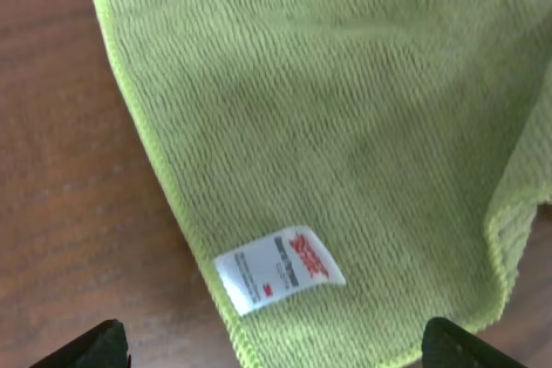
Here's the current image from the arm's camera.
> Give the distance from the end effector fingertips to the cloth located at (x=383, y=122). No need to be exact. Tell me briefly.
Something like 3 in.
